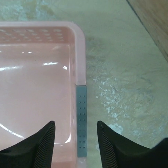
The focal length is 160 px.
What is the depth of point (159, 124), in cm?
26.5
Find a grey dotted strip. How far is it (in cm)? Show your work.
Location: (81, 120)
Edge pixels: (81, 85), (82, 157)
Apparent size = sqrt((82 - 81)^2 + (157 - 85)^2) = 72 px
Physical size: about 7.7 cm
Depth = focal length * physical size / apparent size = 160 * 7.7 / 72 = 17.1 cm
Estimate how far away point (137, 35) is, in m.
0.25
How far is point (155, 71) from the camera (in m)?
0.26
